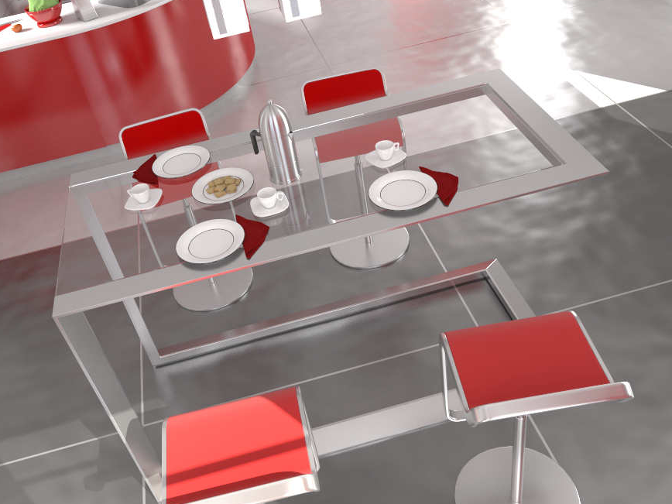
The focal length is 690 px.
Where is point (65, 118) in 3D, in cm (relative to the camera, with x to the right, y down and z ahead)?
(-176, -87, 444)

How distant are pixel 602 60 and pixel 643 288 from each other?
2.27 m

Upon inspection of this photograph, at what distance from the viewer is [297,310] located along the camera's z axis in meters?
3.27

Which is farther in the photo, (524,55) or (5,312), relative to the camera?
(524,55)

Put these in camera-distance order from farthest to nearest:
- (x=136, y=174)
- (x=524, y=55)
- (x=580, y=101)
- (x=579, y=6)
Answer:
1. (x=579, y=6)
2. (x=524, y=55)
3. (x=580, y=101)
4. (x=136, y=174)

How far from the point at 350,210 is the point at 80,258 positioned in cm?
86

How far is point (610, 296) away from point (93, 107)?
3.31 meters

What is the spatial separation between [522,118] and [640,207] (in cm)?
144

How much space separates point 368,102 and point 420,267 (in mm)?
1022

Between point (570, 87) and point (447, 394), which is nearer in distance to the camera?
point (447, 394)

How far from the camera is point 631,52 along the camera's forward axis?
4776mm

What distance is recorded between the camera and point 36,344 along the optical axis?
3334mm

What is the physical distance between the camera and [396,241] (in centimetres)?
354

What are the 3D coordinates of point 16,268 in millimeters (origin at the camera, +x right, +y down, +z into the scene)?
(-1811, 92, 3848)

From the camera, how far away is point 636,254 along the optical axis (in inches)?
128

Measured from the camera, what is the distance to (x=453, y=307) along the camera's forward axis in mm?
3142

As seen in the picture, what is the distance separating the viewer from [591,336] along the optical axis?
2905 millimetres

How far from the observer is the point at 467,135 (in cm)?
236

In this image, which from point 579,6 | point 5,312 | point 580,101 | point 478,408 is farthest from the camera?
point 579,6

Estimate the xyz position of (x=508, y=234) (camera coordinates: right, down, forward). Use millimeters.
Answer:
(866, -86, 3479)

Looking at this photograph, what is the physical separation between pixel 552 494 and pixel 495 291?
1.02 meters

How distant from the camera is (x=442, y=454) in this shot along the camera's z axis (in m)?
2.57

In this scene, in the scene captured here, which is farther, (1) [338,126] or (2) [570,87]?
(2) [570,87]
